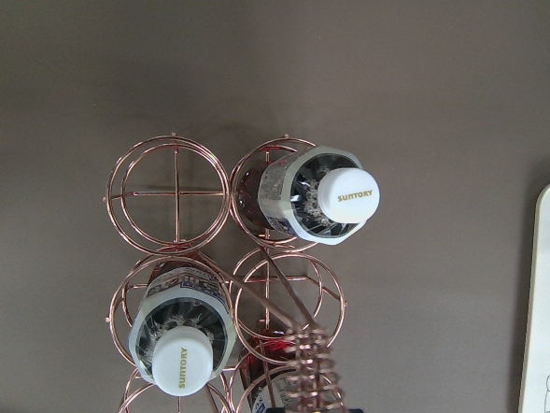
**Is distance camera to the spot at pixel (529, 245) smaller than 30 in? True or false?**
True

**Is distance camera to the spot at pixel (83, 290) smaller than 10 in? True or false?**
False

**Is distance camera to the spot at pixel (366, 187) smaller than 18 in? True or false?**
True

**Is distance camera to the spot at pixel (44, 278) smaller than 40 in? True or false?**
True

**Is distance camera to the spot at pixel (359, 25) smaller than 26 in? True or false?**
True

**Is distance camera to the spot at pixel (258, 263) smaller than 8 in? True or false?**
False

